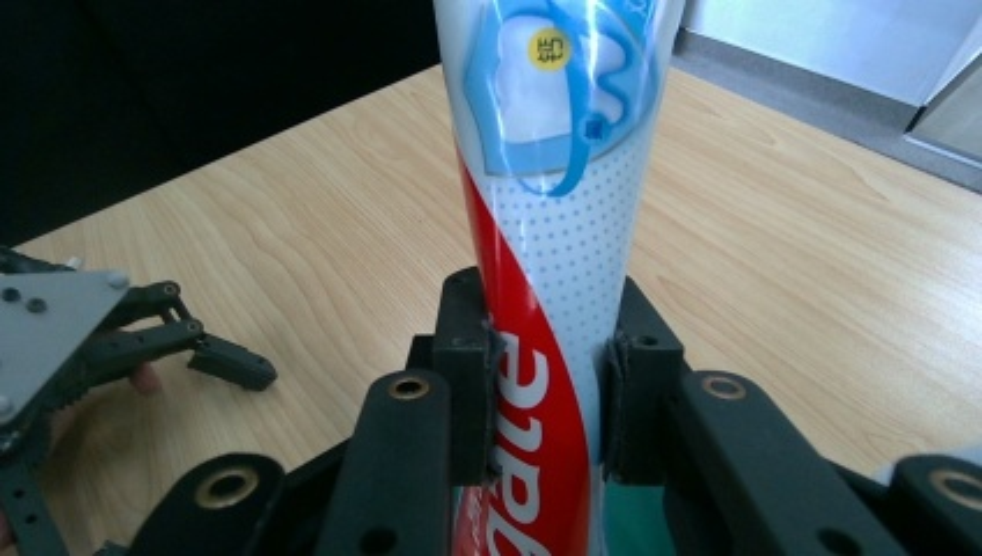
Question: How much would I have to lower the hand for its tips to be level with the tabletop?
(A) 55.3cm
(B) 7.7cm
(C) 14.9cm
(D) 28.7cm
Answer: (C)

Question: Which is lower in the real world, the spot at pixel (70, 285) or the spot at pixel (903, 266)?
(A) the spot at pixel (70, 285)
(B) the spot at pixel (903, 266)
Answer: (B)

